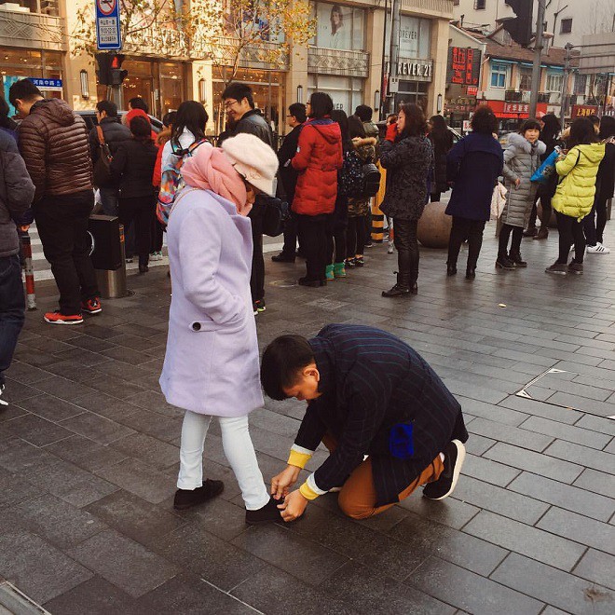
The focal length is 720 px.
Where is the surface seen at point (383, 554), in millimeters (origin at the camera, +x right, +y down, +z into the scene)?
(325, 1059, 3090)

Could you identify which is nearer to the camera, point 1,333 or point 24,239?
point 1,333

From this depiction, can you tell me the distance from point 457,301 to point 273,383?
4.95 metres

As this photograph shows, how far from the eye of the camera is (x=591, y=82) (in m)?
62.1

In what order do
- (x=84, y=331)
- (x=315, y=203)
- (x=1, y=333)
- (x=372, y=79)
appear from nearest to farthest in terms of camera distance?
1. (x=1, y=333)
2. (x=84, y=331)
3. (x=315, y=203)
4. (x=372, y=79)

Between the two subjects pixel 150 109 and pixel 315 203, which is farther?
pixel 150 109

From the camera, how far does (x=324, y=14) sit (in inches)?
1427

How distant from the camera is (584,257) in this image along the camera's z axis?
32.3ft

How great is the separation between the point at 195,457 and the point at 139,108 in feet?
20.8

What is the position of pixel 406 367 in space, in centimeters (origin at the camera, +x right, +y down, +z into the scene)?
(41, 25, 301)

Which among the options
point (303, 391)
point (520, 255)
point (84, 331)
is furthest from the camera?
point (520, 255)

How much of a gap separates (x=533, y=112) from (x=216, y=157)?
1443 centimetres

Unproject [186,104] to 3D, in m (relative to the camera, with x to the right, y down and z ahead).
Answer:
(-1.04, -1.75, 6.22)

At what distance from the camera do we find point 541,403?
4762mm

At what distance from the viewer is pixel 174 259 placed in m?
3.06

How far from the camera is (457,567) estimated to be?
9.87ft

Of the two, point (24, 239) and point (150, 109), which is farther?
point (150, 109)

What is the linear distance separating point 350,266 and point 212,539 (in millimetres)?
6017

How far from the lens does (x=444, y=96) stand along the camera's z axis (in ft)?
146

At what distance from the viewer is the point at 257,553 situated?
3.08m

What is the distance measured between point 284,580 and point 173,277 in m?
1.34

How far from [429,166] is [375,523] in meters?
4.82

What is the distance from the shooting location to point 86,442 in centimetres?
412
